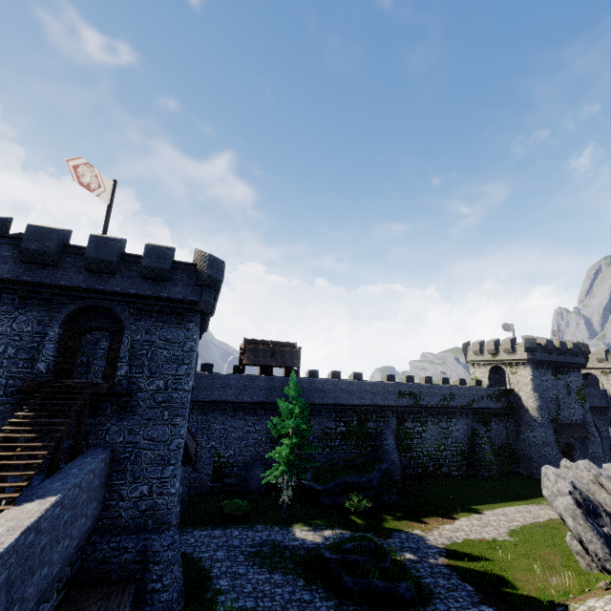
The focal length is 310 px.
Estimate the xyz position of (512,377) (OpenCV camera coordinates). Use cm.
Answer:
(2839, 990, 4197)

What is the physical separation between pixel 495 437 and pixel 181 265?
43.2 meters

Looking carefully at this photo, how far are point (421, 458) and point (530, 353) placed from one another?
785 inches

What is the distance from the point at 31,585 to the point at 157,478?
728 centimetres

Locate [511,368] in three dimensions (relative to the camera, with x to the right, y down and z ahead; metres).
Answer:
(28.45, 8.78, 42.25)

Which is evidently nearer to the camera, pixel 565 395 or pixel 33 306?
pixel 33 306

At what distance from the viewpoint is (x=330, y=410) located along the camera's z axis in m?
32.8

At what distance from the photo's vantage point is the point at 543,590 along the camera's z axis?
15.8 m

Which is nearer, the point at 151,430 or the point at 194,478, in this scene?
the point at 151,430

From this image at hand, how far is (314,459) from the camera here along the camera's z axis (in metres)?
31.6

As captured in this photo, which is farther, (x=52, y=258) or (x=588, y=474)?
(x=588, y=474)

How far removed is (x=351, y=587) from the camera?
15.0 meters

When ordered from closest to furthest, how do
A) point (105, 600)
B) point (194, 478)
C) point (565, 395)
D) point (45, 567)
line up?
point (45, 567) < point (105, 600) < point (194, 478) < point (565, 395)

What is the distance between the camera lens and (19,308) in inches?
572

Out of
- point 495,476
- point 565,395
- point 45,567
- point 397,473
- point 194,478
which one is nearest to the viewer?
point 45,567

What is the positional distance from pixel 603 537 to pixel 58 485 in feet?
79.0

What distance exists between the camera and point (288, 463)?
22.8m

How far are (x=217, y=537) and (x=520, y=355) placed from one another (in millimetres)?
41138

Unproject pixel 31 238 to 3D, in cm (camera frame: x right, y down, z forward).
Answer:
(-1293, -317, 1439)

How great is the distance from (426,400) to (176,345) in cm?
3090

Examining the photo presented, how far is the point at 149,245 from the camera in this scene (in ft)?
52.6

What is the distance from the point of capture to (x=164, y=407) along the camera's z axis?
1572cm

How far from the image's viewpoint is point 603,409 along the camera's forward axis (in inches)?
1843
